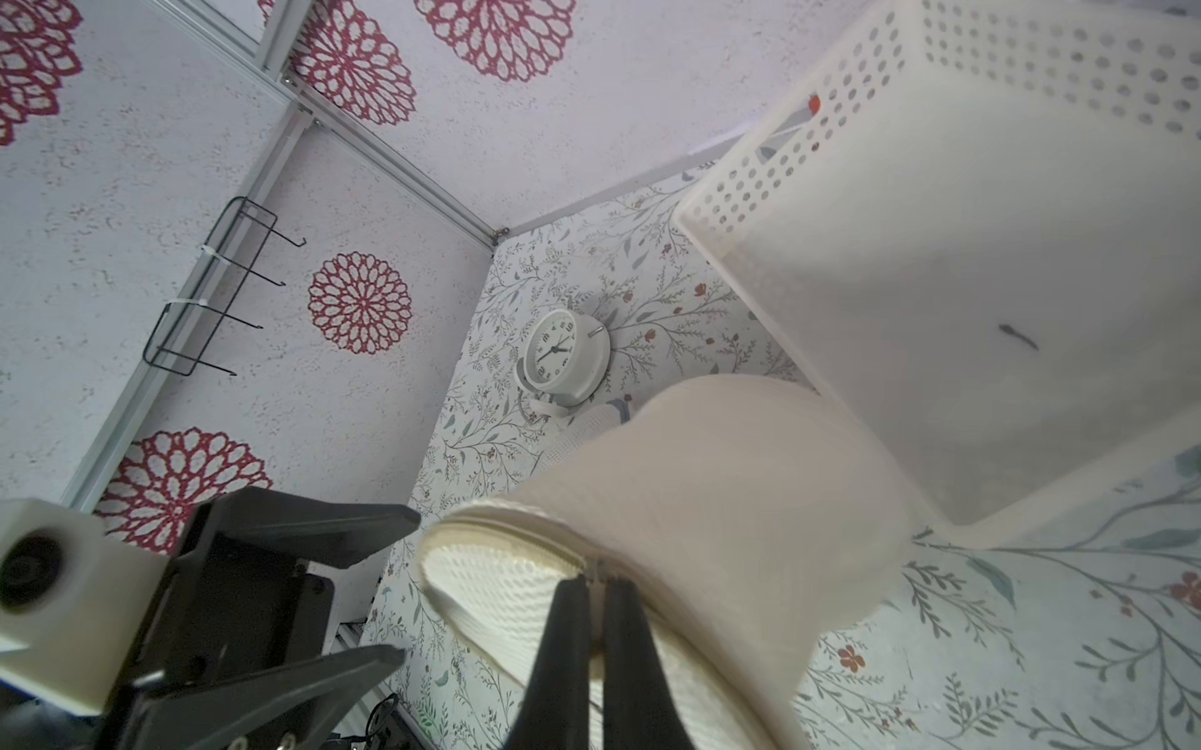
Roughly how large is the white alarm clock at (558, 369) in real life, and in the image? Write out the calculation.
Physical size ~ 12.6 cm
Edge pixels: (538, 411), (586, 315)
Size in the image = sqrt((586 - 538)**2 + (411 - 315)**2) = 107 px
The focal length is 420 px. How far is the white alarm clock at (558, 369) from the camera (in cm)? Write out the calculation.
Distance from the camera = focal length * physical size / size in the image = 420 * 12.6 / 107 = 49.5 cm
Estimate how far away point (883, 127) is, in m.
0.392
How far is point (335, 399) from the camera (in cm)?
72.3
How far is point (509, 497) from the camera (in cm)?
13.2
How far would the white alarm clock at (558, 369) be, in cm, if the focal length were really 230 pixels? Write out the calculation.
Distance from the camera = focal length * physical size / size in the image = 230 * 12.6 / 107 = 27.1 cm
